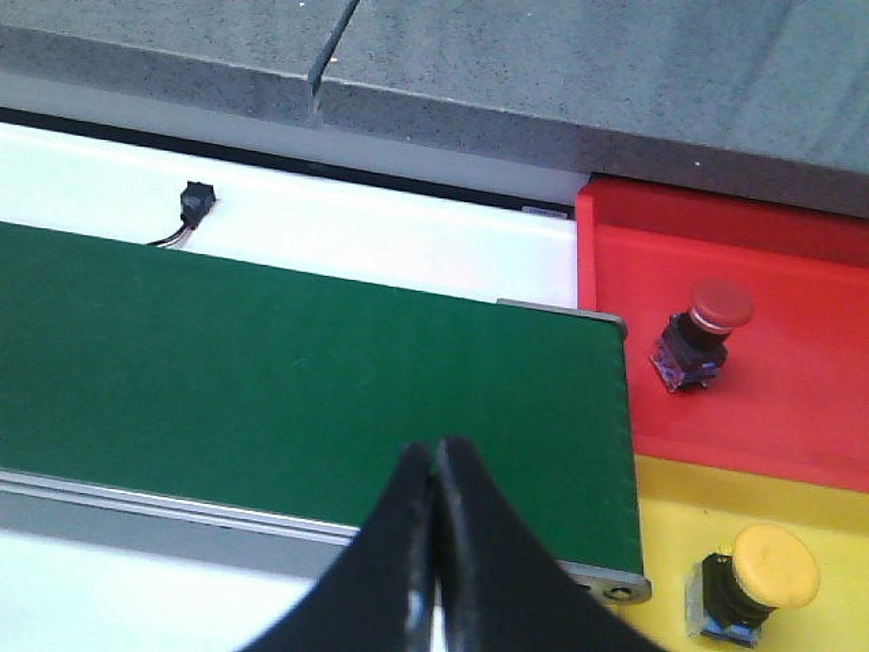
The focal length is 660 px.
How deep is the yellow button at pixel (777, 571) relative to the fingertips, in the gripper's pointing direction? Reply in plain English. Still 13.1 centimetres.
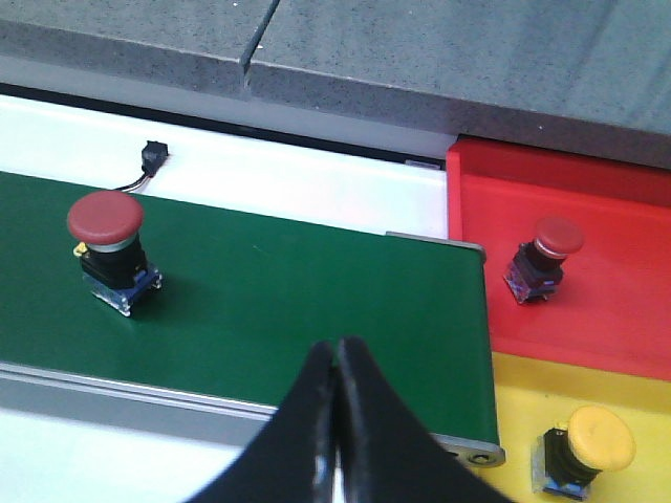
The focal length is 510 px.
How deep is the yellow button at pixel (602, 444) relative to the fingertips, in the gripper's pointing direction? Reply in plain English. Still 13.0 centimetres.
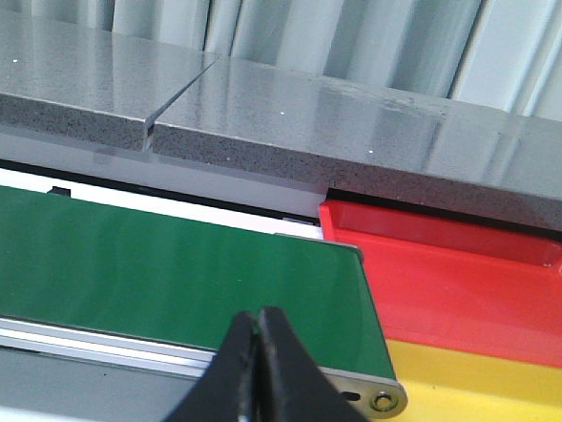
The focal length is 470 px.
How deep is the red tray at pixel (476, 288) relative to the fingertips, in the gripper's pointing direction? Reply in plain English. Still 33.6 centimetres.
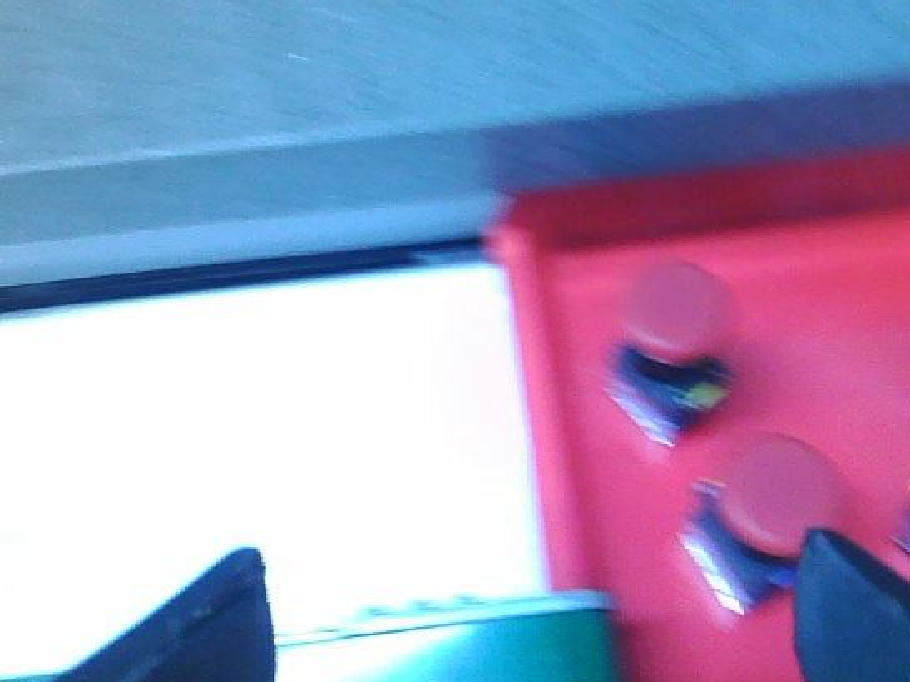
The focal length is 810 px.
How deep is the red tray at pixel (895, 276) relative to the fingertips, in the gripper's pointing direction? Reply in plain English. Still 26.2 centimetres.
